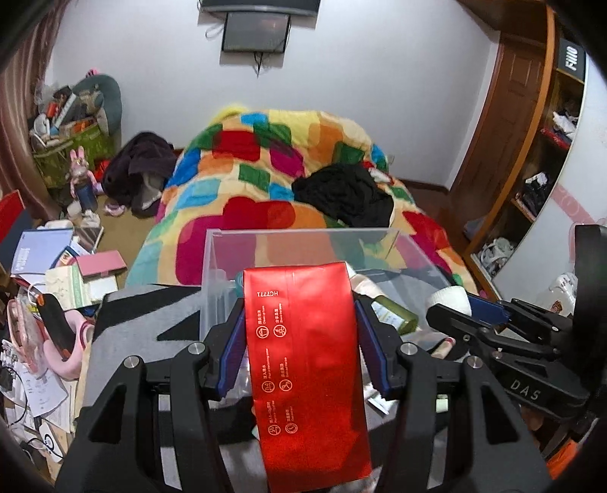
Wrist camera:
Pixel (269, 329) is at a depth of 102 millimetres.
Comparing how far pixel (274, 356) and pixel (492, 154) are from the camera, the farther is pixel (492, 154).
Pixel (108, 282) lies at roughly 457 millimetres from the camera.
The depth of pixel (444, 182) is 2188 millimetres.
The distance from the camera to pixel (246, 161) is 669 millimetres.
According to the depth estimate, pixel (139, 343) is 180 millimetres from the camera.
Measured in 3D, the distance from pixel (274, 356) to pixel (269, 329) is 13 millimetres.
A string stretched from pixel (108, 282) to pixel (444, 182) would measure 2820 millimetres.
